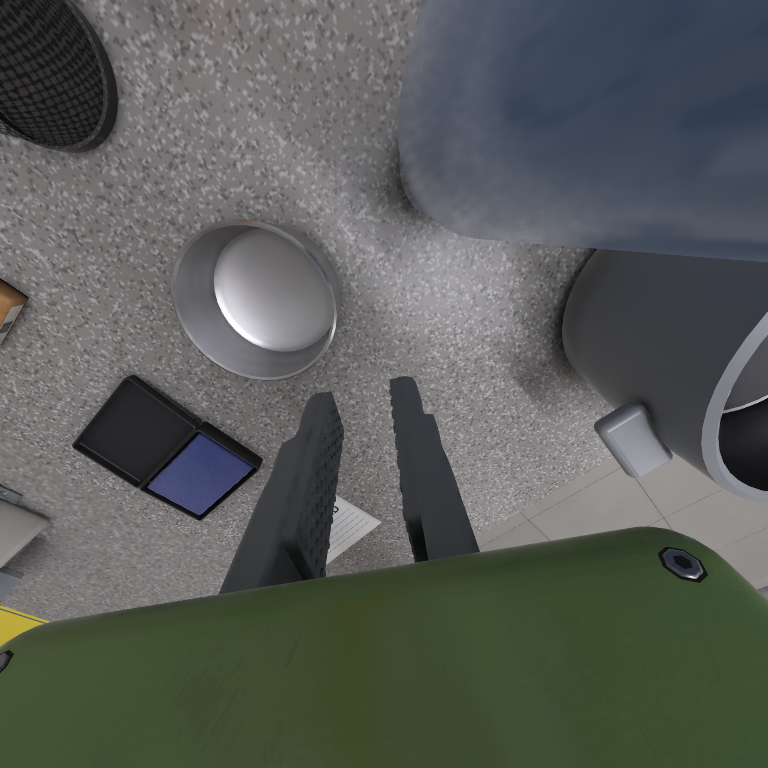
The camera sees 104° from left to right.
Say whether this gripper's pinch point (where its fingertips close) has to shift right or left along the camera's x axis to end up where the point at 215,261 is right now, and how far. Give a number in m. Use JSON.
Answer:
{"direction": "left", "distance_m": 0.117}

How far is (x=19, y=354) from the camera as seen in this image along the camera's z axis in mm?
256

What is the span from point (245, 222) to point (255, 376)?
99 mm

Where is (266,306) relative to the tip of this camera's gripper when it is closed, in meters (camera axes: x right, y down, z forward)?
(-0.088, -0.067, 0.099)

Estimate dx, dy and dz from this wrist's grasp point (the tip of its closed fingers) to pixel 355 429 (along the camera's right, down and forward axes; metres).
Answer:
(-0.021, 0.044, 0.162)

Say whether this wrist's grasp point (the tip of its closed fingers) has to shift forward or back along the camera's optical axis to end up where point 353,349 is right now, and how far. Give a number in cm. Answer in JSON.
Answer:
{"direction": "forward", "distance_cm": 12.2}

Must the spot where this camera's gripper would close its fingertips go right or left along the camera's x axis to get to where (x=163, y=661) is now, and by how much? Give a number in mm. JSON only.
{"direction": "left", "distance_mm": 20}

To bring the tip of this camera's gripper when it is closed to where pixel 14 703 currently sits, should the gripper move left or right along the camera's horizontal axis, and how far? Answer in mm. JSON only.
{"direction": "left", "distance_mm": 38}

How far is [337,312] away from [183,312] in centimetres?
10.0

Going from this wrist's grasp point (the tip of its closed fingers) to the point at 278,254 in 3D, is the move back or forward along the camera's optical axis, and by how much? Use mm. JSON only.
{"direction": "forward", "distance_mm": 81}

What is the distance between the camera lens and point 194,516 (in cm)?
33.4

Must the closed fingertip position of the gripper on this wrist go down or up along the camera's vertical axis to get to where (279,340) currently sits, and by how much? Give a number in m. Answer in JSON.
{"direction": "up", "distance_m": 0.041}

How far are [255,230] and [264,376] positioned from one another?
0.350 feet

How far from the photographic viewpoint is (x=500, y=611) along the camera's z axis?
3.6 centimetres

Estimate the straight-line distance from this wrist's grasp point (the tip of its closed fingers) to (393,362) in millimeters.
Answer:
133

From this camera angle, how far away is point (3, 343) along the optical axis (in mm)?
251

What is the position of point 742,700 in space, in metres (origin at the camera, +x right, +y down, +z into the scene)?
(0.032, 0.028, 0.027)

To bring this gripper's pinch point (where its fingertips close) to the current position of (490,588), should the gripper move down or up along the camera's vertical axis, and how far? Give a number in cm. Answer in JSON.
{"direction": "down", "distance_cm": 2.3}

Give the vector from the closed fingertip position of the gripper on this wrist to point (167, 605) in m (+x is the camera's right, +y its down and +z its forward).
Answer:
(-0.026, 0.032, -0.099)

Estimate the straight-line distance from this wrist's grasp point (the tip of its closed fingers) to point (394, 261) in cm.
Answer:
13.6
